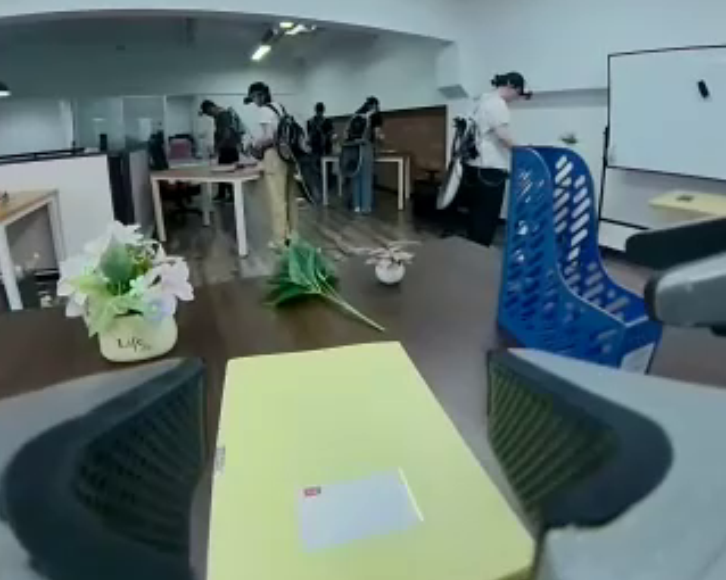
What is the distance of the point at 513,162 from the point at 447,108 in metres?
3.721

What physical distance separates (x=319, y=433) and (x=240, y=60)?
5.688 metres

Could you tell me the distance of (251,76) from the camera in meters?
4.487

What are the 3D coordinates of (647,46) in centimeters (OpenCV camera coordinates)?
(215.5, -159.7, 167.9)

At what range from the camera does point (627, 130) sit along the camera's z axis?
2005mm

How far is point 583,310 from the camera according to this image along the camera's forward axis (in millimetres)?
408

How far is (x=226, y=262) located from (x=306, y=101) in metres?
3.559

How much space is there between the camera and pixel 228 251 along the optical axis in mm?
2994

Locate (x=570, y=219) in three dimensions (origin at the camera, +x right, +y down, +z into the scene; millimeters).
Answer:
(322, -94, 485)

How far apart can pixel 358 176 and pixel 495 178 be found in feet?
6.505

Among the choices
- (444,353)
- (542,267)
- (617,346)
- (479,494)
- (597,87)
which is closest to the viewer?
(479,494)

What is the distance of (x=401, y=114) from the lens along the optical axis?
429.0cm

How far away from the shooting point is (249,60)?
14.291ft

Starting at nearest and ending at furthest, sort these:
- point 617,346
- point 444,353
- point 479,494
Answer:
point 479,494 → point 617,346 → point 444,353

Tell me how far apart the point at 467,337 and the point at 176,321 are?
50.8 centimetres

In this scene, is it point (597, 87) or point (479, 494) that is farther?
point (597, 87)

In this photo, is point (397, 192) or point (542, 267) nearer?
point (542, 267)

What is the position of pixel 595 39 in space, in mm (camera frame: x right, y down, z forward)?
(1926, -1848, 1960)

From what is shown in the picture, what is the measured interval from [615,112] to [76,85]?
6524 mm

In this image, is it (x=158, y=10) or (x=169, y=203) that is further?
(x=169, y=203)

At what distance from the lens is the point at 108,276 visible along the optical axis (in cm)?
41.8

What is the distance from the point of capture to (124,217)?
2365 millimetres

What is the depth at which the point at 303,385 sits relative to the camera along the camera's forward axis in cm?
41.3
